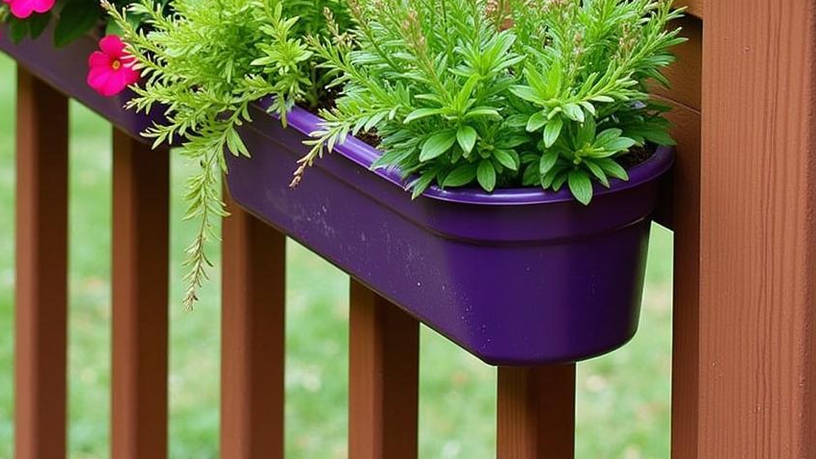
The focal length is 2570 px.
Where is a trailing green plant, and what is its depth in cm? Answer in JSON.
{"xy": [239, 22], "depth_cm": 216.6}
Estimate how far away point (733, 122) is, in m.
2.079
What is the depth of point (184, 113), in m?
2.176
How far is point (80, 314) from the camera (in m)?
3.544
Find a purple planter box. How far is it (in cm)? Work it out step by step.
Position in the image: (464, 247)
Opposite edges: (228, 176), (641, 298)
Span in the image = √((641 − 228)² + (298 − 176)²) = 431 px
True span ≈ 35.2 cm
Depth = focal length × true span ÷ span in the image = 2570 × 35.2 ÷ 431 = 209.9 cm
